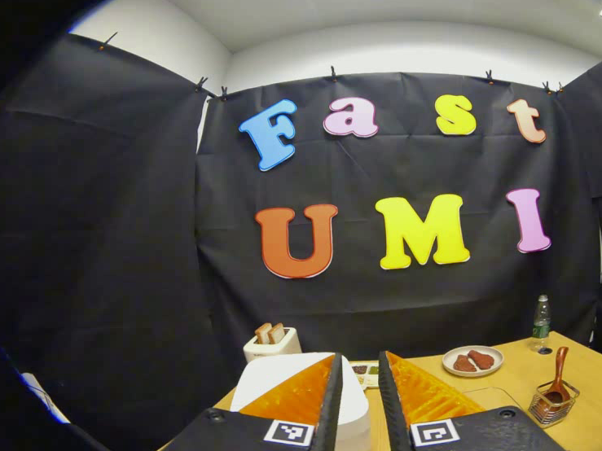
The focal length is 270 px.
Give me the range from the camera to the closed white rice cooker near (271, 370).
A: 0.671 m
B: 0.437 m
C: 0.285 m
B
Which has the larger depth value, the spot at (246, 179) or the spot at (466, 253)?
A: the spot at (466, 253)
B: the spot at (246, 179)
B
Estimate depth: the spot at (253, 142).
A: 0.539 m
B: 1.014 m
C: 0.286 m
B
